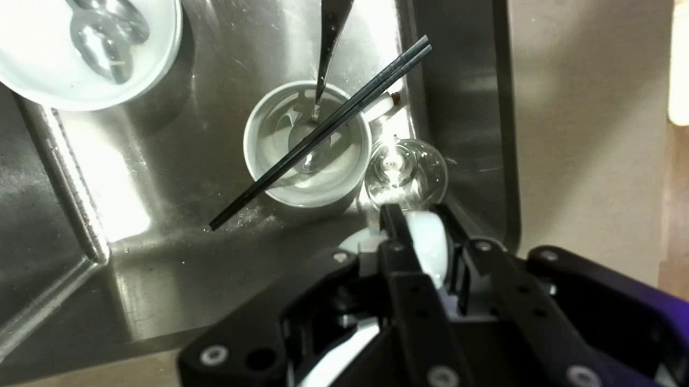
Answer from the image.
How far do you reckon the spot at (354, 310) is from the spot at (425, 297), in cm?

3.4 cm

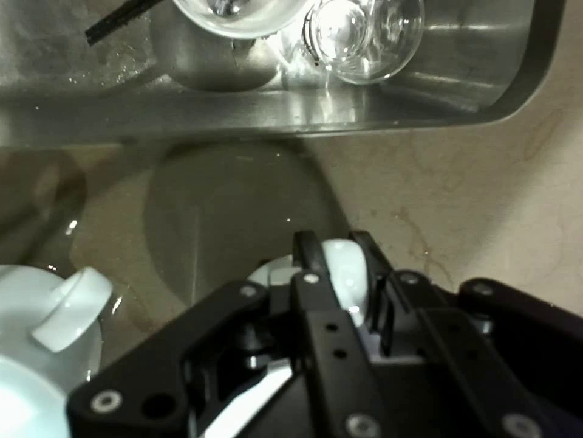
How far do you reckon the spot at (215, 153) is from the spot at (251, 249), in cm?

5.1 cm

